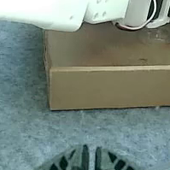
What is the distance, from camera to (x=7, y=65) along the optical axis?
35.6 cm

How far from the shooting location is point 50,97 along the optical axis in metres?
0.296

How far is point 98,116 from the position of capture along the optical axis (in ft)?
1.003

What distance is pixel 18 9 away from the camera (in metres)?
0.235

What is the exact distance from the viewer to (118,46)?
0.387 metres

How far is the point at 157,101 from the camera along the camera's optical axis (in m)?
0.311

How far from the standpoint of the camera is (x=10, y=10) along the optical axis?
0.232 meters

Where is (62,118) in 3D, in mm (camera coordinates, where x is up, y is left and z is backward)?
(-26, 18, -302)

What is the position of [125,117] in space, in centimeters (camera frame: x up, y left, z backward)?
(-2.6, -3.3, -30.6)

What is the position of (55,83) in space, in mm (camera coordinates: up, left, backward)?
(1, 22, -286)

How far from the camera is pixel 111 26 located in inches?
16.48

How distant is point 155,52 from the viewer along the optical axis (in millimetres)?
381

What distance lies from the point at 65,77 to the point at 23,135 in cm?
5.2
